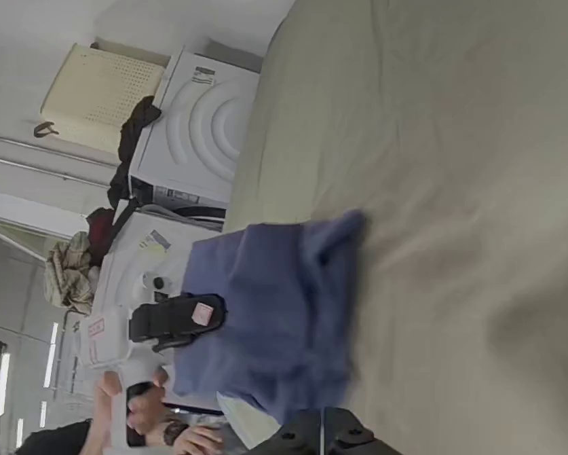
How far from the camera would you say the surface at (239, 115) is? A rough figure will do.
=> Depth: 53 inches.
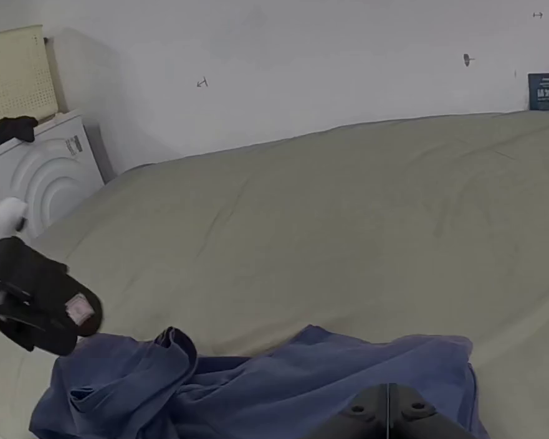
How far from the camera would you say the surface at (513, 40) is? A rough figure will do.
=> Depth: 35 inches.
